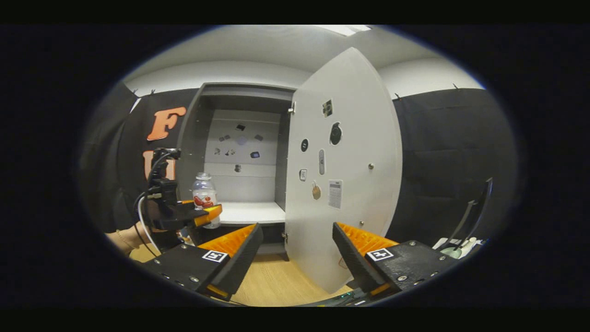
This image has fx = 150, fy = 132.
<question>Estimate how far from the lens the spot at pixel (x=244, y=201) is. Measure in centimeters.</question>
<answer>About 27.1 cm.</answer>
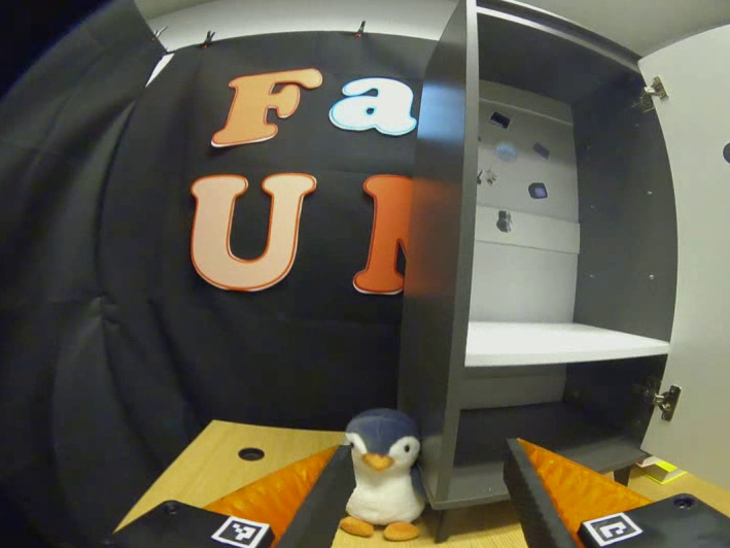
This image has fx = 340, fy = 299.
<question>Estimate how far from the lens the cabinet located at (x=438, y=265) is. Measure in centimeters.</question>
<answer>About 36.3 cm.</answer>
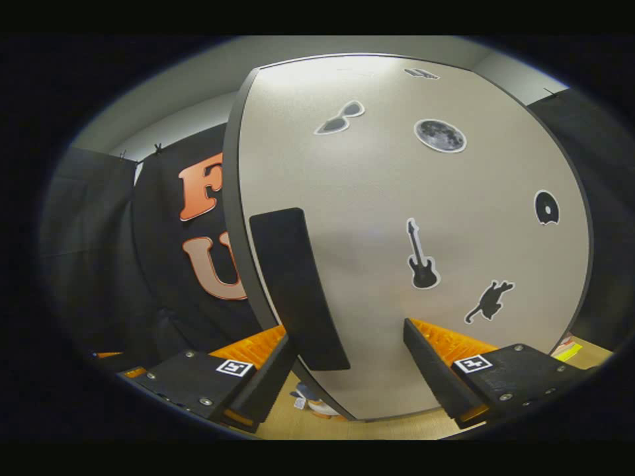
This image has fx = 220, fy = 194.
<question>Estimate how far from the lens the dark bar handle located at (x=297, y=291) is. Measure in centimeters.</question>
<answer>About 11.0 cm.</answer>
